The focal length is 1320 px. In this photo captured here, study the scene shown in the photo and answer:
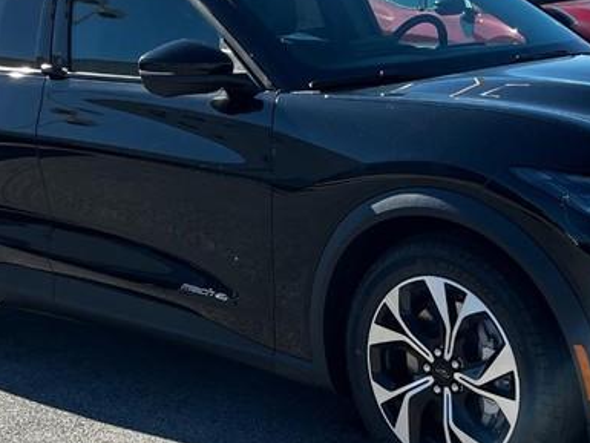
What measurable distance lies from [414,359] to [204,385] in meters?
1.50

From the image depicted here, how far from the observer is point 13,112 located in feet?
16.2

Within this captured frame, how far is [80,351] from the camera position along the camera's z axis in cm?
571

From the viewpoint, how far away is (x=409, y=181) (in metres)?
3.62

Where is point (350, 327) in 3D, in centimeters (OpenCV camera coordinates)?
(16, 31, 386)

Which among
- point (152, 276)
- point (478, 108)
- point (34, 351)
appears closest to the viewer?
point (478, 108)

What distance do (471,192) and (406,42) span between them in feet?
3.52

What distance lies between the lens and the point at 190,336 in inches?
172

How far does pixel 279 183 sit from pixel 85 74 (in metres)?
1.09

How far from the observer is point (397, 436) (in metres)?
3.82

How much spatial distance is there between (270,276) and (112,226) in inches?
29.9

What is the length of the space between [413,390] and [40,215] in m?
1.76

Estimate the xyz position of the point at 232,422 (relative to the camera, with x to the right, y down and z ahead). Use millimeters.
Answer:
(-217, 699, 4623)

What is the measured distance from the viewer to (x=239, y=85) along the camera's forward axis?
4.07m

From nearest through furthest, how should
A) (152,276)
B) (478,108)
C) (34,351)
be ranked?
1. (478,108)
2. (152,276)
3. (34,351)

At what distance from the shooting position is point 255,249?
13.4ft

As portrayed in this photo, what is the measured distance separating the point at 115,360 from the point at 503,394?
2366mm

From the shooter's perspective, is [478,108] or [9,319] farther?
[9,319]

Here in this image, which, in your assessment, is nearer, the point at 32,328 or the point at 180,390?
the point at 180,390

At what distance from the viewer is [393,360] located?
3.79 metres

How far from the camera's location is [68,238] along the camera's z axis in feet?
15.7

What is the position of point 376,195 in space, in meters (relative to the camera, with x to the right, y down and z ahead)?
(0.23, -0.07, 3.71)
